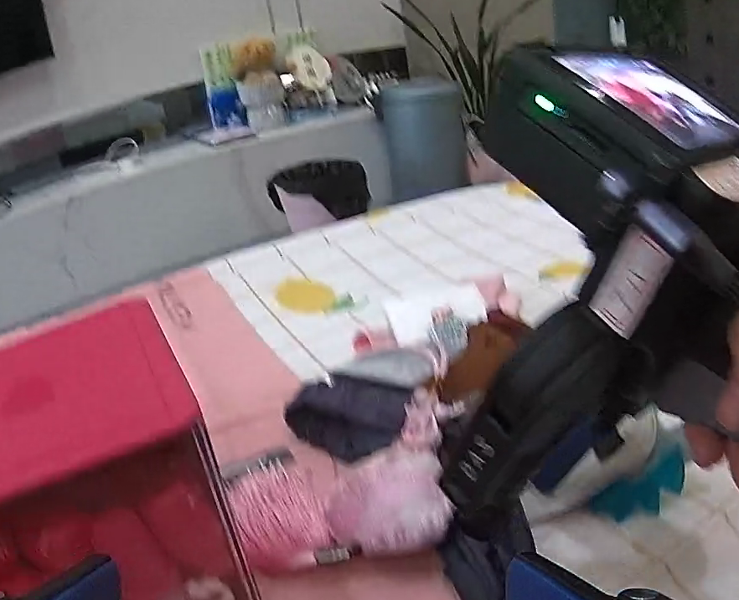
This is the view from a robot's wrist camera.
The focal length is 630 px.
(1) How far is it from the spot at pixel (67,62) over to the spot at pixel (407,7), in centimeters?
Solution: around 113.4 cm
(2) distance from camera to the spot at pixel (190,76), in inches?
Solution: around 70.1 in
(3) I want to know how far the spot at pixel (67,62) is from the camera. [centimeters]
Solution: around 157.4 cm
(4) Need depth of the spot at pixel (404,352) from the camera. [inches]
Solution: around 14.0 in
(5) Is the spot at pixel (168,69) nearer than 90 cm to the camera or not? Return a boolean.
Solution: false
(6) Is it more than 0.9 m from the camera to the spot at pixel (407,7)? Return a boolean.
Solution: true
